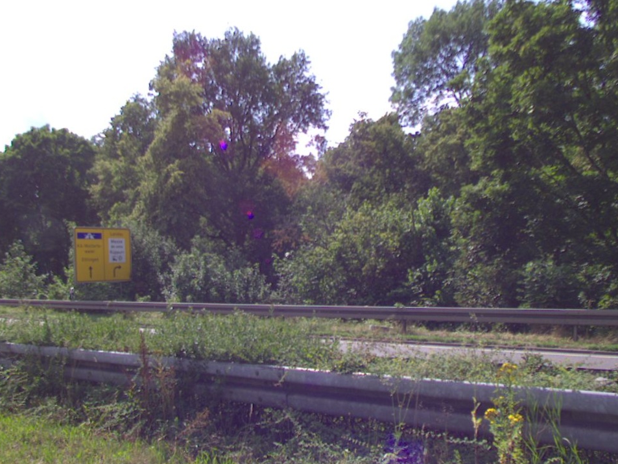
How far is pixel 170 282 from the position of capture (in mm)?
27730

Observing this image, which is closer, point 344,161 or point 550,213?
point 550,213

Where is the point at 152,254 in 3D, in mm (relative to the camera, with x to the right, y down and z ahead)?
(-7380, 1028, 30107)

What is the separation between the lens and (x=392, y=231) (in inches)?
903

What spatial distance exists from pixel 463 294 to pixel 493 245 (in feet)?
5.84

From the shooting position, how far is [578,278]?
15616 millimetres

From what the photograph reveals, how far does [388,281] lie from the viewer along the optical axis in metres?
21.5

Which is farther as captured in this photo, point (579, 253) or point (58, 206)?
point (58, 206)

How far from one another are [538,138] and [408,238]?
6.54 meters

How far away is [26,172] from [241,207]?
37.5 m

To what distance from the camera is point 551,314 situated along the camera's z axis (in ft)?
46.2

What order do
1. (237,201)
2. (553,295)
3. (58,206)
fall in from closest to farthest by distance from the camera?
1. (553,295)
2. (237,201)
3. (58,206)

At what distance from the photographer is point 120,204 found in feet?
164

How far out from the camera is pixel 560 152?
17.1 metres

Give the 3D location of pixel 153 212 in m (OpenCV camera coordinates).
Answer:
(-8.22, -1.01, 33.87)

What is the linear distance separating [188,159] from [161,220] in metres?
3.30

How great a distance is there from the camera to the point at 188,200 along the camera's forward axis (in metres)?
32.6

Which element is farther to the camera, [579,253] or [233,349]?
[579,253]

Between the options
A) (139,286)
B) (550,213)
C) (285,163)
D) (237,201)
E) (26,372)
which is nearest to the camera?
(26,372)

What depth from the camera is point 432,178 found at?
45.5 meters

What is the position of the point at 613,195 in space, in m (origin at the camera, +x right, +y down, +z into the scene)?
(6.97, -0.79, 15.41)

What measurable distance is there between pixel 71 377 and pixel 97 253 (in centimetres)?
2182

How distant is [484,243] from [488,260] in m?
0.46
